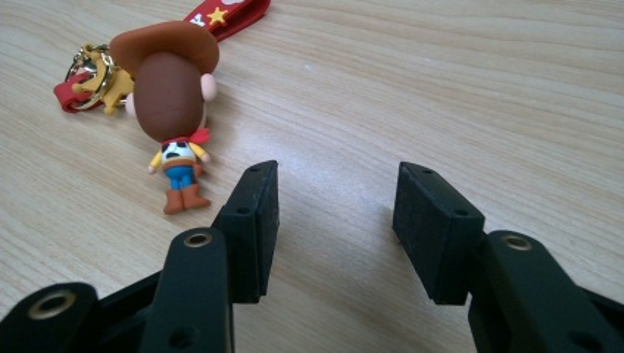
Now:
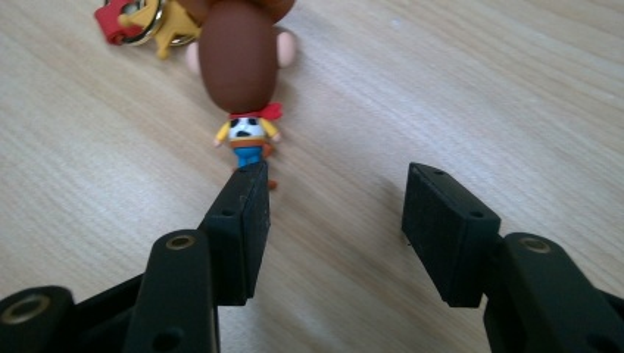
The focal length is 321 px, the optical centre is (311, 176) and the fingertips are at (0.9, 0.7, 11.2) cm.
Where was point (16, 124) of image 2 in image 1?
out of view
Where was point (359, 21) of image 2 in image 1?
[278, 69]
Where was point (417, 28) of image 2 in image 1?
[326, 68]
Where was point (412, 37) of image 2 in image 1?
[323, 74]
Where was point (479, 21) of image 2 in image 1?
[375, 56]
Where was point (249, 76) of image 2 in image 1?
[174, 103]
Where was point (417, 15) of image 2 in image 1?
[324, 59]
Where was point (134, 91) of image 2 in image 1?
[83, 145]
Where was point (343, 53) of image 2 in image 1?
[266, 93]
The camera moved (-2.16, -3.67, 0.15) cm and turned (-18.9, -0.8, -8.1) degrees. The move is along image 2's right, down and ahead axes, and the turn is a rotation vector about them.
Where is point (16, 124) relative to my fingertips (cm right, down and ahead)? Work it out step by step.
Same point in image 1: out of view, so can't triangulate
Depth ≈ 11.9 cm
Right of the camera = (x - centre x) · depth / focal length = (16 - 311) · 11.9 / 321 = -10.9 cm
Down from the camera = (y - centre y) · depth / focal length = (124 - 176) · 11.9 / 321 = -1.9 cm
Offset = (right, down, depth) - fingertips = (-10.9, -1.9, 11.9) - (0.9, 0.7, 11.2) = (-11.8, -2.6, 0.7) cm
Would the fingertips close on that exact spot? no
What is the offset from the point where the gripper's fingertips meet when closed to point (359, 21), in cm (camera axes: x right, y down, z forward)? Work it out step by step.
Same point in image 1: (278, 69)
Lens distortion: small
Without the rotation = (278, 69) rotated by (18.9, 0.8, 8.1) degrees = (303, -73)
Disparity in y = -73 - 21 = -94 px
Pixels from centre = -73 - 176 = -249 px
Depth = (focal length · move down - pixels from centre · move ahead) / disparity = (321 · (-3.67) - (-249) · 0.15) / (-94) = (-1178.07 - (-37.35)) / (-94) = -1140.72 / (-94) = 12.1 cm
Right of the camera = (x - centre x) · depth / focal length = (359 - 311) · 12.1 / 321 = 1.8 cm
Down from the camera = (y - centre y) · depth / focal length = (21 - 176) · 12.1 / 321 = -5.8 cm
Offset = (right, down, depth) - fingertips = (1.8, -5.8, 12.1) - (0.9, 0.7, 11.2) = (0.9, -6.5, 0.9) cm
Would the fingertips close on that exact spot? no
